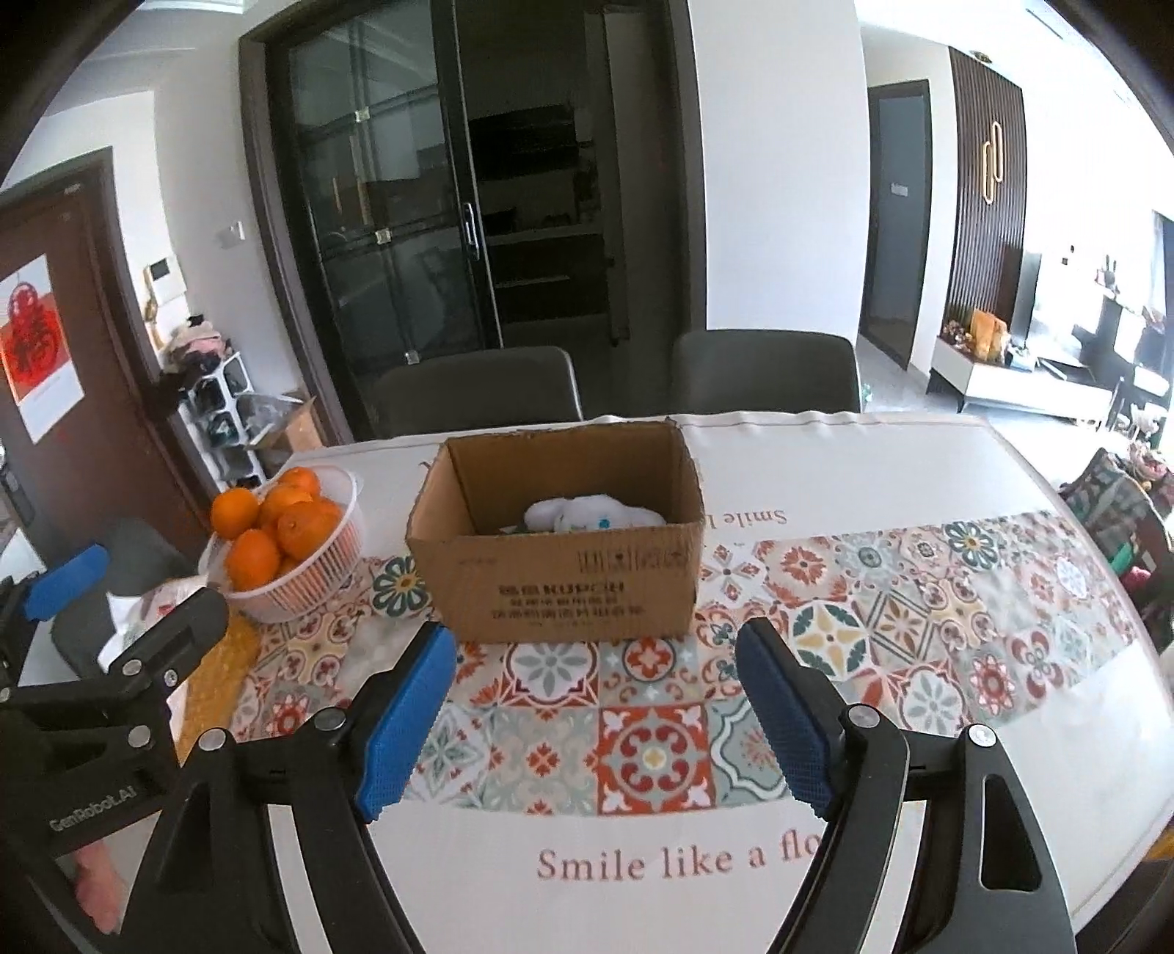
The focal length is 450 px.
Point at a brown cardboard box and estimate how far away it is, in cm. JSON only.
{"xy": [601, 584], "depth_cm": 35.7}
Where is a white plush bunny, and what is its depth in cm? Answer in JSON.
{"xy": [560, 514], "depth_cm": 44.1}
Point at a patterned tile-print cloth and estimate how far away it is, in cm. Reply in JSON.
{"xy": [947, 627], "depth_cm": 36.7}
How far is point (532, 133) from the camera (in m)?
2.435
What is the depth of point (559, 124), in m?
2.388
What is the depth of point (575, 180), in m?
2.704
